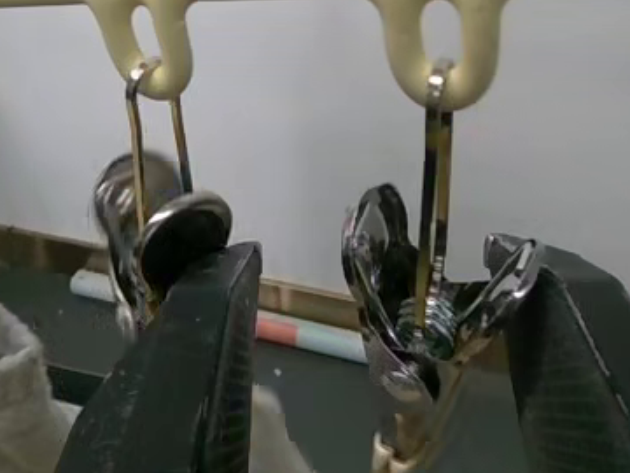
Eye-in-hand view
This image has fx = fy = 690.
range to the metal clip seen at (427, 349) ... 0.098 m.
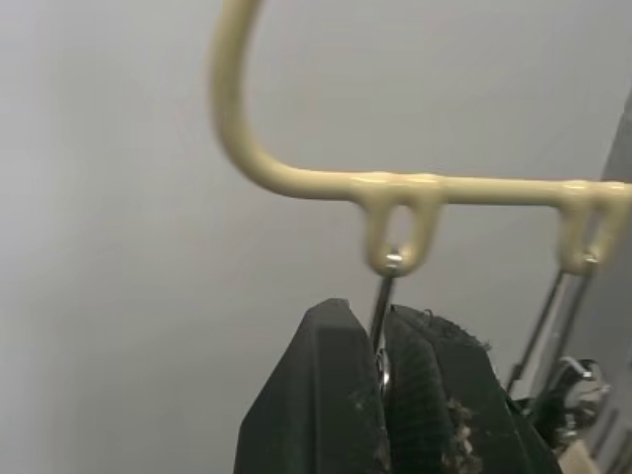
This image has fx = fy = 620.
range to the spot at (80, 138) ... 0.549 m.
